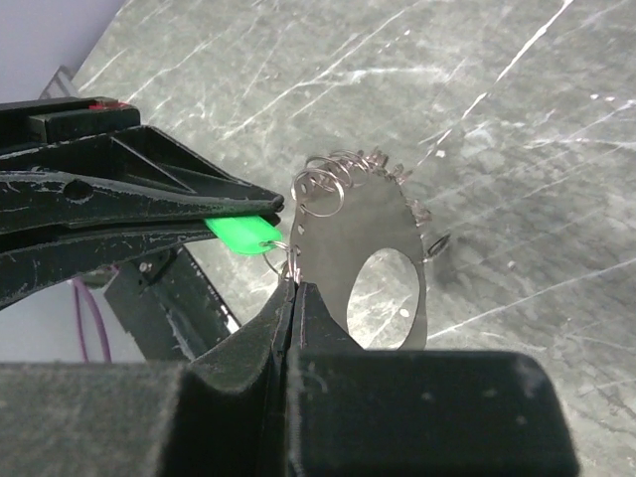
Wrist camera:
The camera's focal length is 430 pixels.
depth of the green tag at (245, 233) 17.2 centimeters, roughly.
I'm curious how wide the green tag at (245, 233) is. It measures about 2.5 centimeters.
